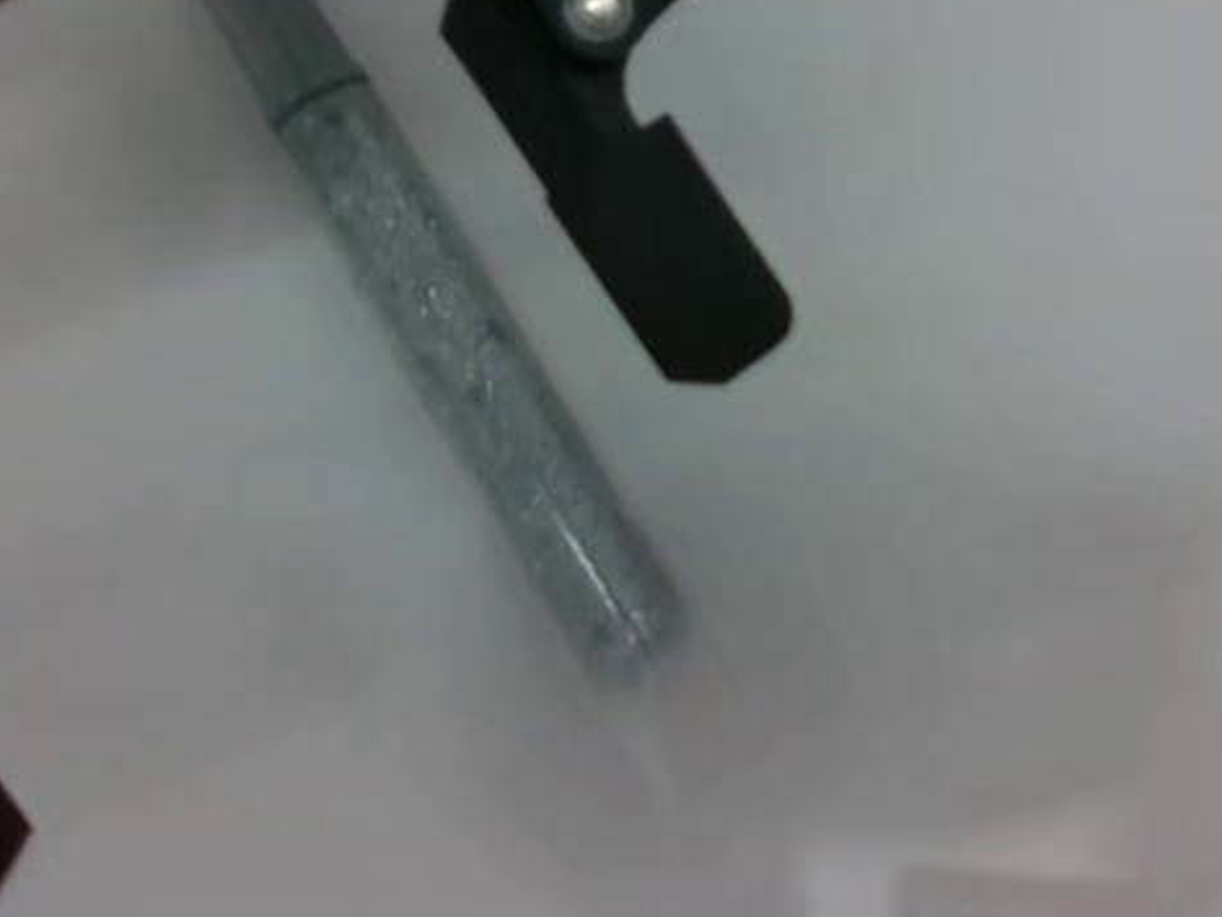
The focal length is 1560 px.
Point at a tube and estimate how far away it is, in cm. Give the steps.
Position in the image: (433, 327)
Endpoints: (371, 300), (467, 243)
Size in pixels = sqrt((467 - 371)^2 + (300 - 243)^2) = 112 px
Physical size: about 1.4 cm
Depth = focal length * physical size / size in pixels = 1560 * 1.4 / 112 = 19.5 cm
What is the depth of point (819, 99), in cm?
21.0
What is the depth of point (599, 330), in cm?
20.4
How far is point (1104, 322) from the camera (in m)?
0.206
